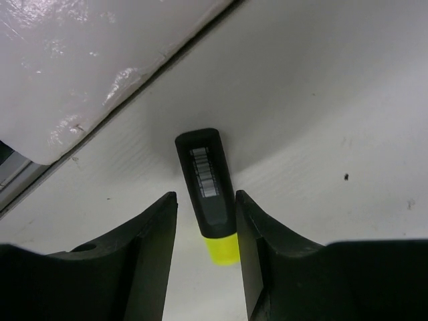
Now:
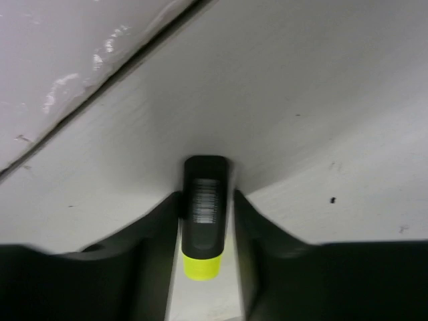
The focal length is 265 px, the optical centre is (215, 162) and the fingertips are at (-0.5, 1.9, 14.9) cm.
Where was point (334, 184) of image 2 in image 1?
[346, 159]
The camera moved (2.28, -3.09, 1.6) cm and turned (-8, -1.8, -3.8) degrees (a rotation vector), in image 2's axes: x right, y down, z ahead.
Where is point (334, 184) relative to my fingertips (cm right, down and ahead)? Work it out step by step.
In image 1: (346, 159)
Lens distortion: small
With the camera's turn undone = (346, 159) rotated by (8, 1.8, 3.8) degrees = (359, 131)
Disparity in y = 131 - 184 = -53 px
Pixels from centre = 131 - 162 = -31 px
Depth = (focal length * move down - pixels from centre * move ahead) / disparity = (265 * (-3.09) - (-31) * 1.6) / (-53) = (-818.85 - (-49.6)) / (-53) = -769.25 / (-53) = 14.5 cm
Right of the camera = (x - centre x) * depth / focal length = (334 - 215) * 14.5 / 265 = 6.5 cm
Down from the camera = (y - centre y) * depth / focal length = (184 - 162) * 14.5 / 265 = 1.2 cm
From the fingertips = (right, down, depth) - fingertips = (6.5, 1.2, 14.5) - (-0.5, 1.9, 14.9) = (7.0, -0.7, -0.4) cm
Between the fingers? no
